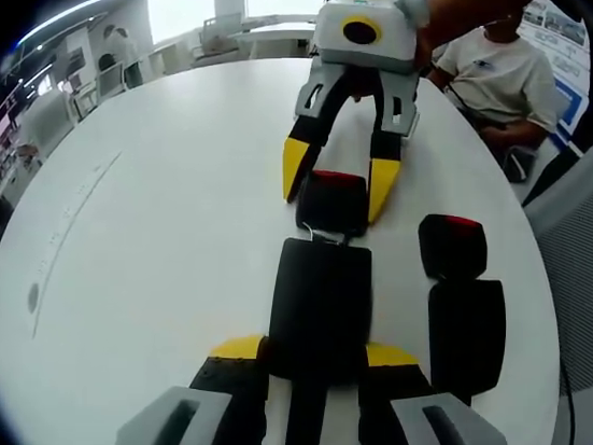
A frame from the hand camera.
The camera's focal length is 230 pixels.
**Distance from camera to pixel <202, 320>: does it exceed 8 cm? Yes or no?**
Yes.

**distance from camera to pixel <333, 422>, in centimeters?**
9 cm.

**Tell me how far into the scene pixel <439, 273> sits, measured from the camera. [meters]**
0.13 m.

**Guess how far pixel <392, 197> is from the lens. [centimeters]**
19 cm.

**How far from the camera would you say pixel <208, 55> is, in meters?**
1.79 m.

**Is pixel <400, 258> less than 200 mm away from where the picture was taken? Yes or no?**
Yes.

